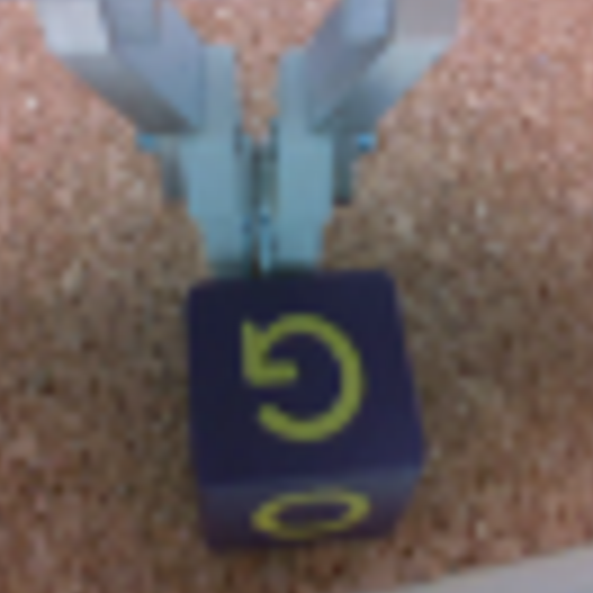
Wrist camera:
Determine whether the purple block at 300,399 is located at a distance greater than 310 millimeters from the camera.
No

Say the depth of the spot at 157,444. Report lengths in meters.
In camera coordinates, the spot at 157,444 has a depth of 0.180 meters.

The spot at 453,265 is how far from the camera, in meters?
Measured from the camera, the spot at 453,265 is 0.203 meters away.

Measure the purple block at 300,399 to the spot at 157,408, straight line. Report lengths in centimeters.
The straight-line distance between the purple block at 300,399 and the spot at 157,408 is 4.3 centimeters.

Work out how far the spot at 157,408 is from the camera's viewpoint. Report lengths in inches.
Seen from the camera, the spot at 157,408 lies at a depth of 7.2 inches.

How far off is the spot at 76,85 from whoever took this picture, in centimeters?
From the viewpoint of this photo, the spot at 76,85 is 22.4 centimeters away.

